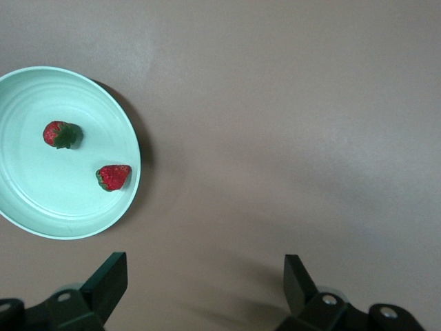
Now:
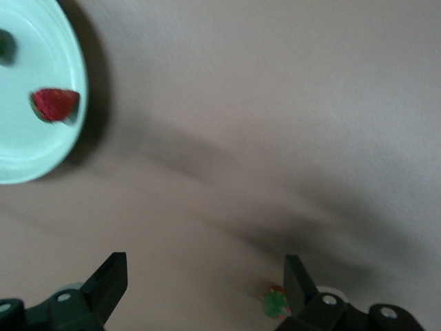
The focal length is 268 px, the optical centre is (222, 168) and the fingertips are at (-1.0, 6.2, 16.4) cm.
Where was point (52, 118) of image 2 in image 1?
[113, 188]
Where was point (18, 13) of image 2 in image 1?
[86, 111]
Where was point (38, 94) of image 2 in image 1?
[103, 171]
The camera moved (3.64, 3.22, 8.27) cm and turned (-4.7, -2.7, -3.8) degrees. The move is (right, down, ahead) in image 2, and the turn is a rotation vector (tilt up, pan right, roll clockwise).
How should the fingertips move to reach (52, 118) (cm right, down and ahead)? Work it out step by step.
In image 1: (113, 188)
Lens distortion: small
Corrected for the turn = (113, 188) rotated by (4.7, 2.7, 3.8) degrees = (127, 159)
Parallax in x = 127 - 52 = 75 px
Pixels from centre = 127 - 222 = -95 px
Depth = (focal length * move right - pixels from centre * move ahead) / parallax = (268 * 3.64 - (-95) * 8.27) / 75 = (975.52 - (-785.65)) / 75 = 1761.17 / 75 = 23.5 cm
Right of the camera ≈ -15.1 cm
Down from the camera ≈ -4.4 cm
From the fingertips = (right, down, depth) - fingertips = (-15.1, -4.4, 23.5) - (-1.0, 6.2, 16.4) = (-14.1, -10.6, 7.1) cm
Between the fingers? no
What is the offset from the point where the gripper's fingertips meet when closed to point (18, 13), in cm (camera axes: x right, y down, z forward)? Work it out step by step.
In image 1: (86, 111)
Lens distortion: small
Corrected for the turn = (86, 111) rotated by (4.7, 2.7, 3.8) degrees = (103, 81)
Parallax in x = 103 - 18 = 85 px
Pixels from centre = 103 - 222 = -119 px
Depth = (focal length * move right - pixels from centre * move ahead) / parallax = (268 * 3.64 - (-119) * 8.27) / 85 = (975.52 - (-984.13)) / 85 = 1959.65 / 85 = 23.1 cm
Right of the camera = (x - centre x) * depth / focal length = (18 - 222) * 23.1 / 268 = -17.6 cm
Down from the camera = (y - centre y) * depth / focal length = (13 - 168) * 23.1 / 268 = -13.4 cm
From the fingertips = (right, down, depth) - fingertips = (-17.6, -13.4, 23.1) - (-1.0, 6.2, 16.4) = (-16.6, -19.6, 6.7) cm
Between the fingers? no
